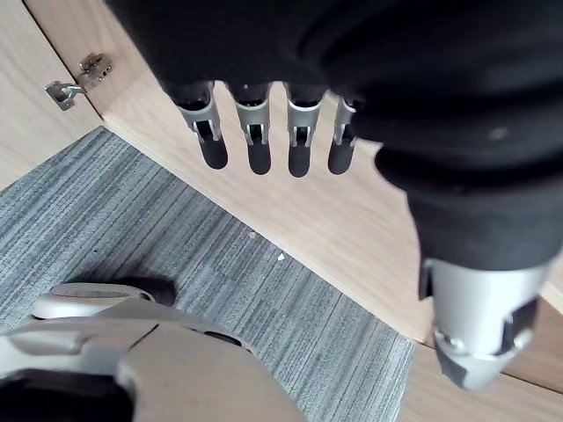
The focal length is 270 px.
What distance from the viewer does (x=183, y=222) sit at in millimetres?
553

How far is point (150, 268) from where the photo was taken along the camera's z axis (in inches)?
20.62

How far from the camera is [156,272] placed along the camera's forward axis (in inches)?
20.69

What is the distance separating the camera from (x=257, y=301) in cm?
57.4

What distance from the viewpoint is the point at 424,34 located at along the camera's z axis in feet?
0.133

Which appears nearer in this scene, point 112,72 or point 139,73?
point 112,72

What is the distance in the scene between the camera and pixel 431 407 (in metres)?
0.520

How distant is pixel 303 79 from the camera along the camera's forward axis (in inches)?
2.60

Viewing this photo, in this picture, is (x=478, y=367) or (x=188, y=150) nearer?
(x=478, y=367)

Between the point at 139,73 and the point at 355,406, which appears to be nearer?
the point at 139,73

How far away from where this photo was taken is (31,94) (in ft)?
1.125

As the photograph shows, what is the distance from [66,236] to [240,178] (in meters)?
0.335

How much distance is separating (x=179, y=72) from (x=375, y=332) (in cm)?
69.3

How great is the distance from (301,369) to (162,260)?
1.226ft

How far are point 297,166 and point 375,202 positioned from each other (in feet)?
1.647

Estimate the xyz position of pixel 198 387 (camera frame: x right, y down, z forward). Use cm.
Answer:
(-3.8, 6.9, 11.0)

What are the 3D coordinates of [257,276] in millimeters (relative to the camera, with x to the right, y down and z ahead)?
(-71, 126, 582)
